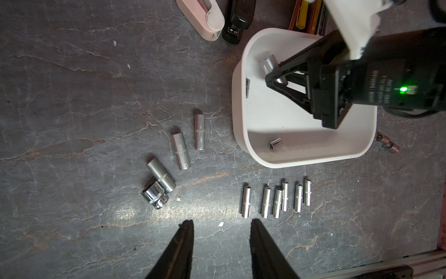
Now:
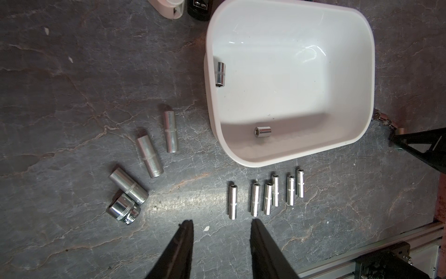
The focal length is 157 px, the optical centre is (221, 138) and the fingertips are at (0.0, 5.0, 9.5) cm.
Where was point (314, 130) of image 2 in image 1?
[322, 144]
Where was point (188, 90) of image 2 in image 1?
[217, 99]
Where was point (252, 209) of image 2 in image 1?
[263, 211]
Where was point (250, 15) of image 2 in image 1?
[276, 44]
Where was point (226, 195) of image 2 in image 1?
[240, 195]
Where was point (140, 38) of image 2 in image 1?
[183, 53]
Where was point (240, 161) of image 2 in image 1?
[259, 161]
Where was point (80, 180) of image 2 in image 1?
[121, 165]
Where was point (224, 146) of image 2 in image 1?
[248, 146]
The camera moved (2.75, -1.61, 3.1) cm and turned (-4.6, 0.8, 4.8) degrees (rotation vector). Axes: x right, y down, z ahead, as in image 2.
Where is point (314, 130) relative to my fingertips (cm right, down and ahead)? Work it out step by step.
Match in image 1: (322, 144)
Lens distortion: small
Without the rotation = (322, 144) rotated by (4.6, -0.8, -4.8) degrees = (319, 123)
Parallax in y = 123 - 130 = -7 px, too small to triangulate
Estimated depth ≈ 27.5 cm
Right of the camera = (x - centre x) * depth / focal length = (314 - 221) * 27.5 / 157 = 16.3 cm
Down from the camera = (y - centre y) * depth / focal length = (130 - 138) * 27.5 / 157 = -1.4 cm
Offset = (right, down, depth) - fingertips = (16.3, -1.4, 27.5) - (0.0, 5.0, 9.5) = (16.3, -6.4, 18.0) cm
Between the fingers? no
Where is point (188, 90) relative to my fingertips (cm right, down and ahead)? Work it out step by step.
Match in image 1: (217, 99)
Lens distortion: small
Without the rotation = (217, 99) rotated by (4.6, -0.8, -4.8) degrees = (211, 86)
Parallax in x = 211 - 188 = 23 px
Pixels from centre = 211 - 221 = -10 px
Depth = (focal length * move right - pixels from centre * move ahead) / parallax = (157 * 2.75 - (-10) * 3.1) / 23 = (431.75 - (-31)) / 23 = 462.75 / 23 = 20.1 cm
Right of the camera ≈ -4.2 cm
Down from the camera ≈ -5.7 cm
Offset = (right, down, depth) - fingertips = (-4.2, -5.7, 20.1) - (0.0, 5.0, 9.5) = (-4.2, -10.7, 10.6) cm
Between the fingers? no
